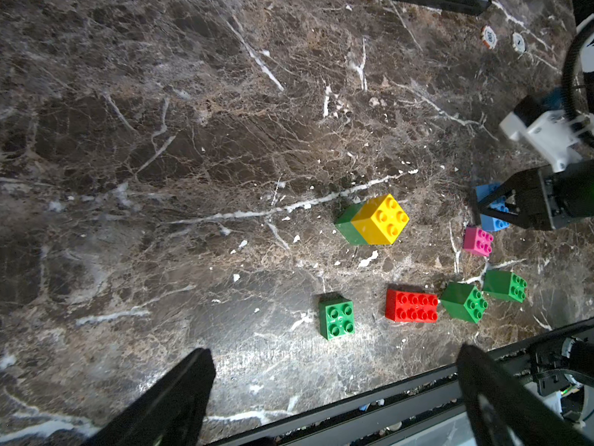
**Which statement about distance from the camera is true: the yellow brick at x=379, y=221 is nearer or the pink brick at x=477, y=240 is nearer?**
The yellow brick is nearer.

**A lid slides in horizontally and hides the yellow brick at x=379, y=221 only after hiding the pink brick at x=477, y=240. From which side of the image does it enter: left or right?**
Right.

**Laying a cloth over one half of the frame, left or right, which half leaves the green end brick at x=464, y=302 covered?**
Right.

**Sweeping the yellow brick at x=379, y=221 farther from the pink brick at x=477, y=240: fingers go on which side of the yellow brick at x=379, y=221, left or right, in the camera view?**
Right.

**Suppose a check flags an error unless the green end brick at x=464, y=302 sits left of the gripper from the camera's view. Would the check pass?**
No.

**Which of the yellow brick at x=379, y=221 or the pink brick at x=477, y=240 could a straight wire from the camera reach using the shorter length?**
The yellow brick.

